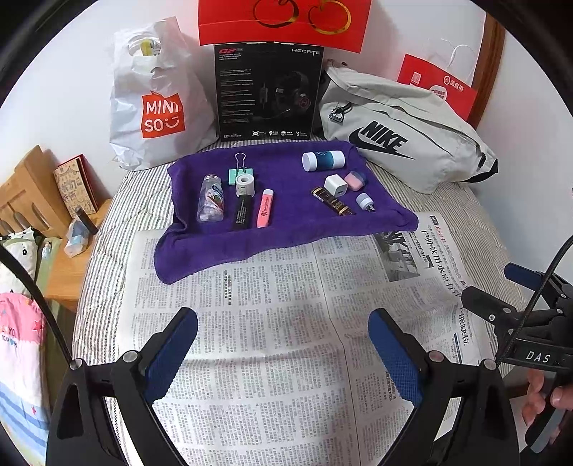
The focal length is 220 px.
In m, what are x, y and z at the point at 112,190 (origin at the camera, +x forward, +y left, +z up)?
(0.567, 0.585, 0.200)

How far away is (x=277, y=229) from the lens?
0.27m

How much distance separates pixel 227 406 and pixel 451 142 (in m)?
0.53

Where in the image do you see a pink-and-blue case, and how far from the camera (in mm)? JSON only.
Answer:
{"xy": [355, 180], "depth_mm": 350}

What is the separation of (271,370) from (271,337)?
39 mm

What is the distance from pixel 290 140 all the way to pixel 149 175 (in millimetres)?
318

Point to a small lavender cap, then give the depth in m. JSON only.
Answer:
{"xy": [365, 202], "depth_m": 0.322}

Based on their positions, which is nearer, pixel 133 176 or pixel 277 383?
pixel 277 383

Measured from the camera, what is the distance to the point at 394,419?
0.553 feet

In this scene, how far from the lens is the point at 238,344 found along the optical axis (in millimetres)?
217

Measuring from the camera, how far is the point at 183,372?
187 mm

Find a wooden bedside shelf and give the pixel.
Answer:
(64, 276)

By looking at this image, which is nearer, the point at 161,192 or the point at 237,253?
the point at 237,253

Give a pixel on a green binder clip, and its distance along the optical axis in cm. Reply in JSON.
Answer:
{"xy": [240, 172], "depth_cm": 34.6}

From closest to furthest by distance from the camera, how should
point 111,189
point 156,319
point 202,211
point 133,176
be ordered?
point 156,319, point 202,211, point 133,176, point 111,189

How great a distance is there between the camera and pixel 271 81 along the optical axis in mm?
336

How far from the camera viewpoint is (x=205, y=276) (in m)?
0.26

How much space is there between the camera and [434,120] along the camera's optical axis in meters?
0.29

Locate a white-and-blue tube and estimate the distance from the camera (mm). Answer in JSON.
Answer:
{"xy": [323, 160], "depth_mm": 364}

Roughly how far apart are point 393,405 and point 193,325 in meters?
0.23

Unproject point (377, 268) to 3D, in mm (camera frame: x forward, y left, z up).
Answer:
(284, -131, -27)

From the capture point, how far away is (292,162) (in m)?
0.39

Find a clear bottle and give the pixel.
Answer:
(211, 199)
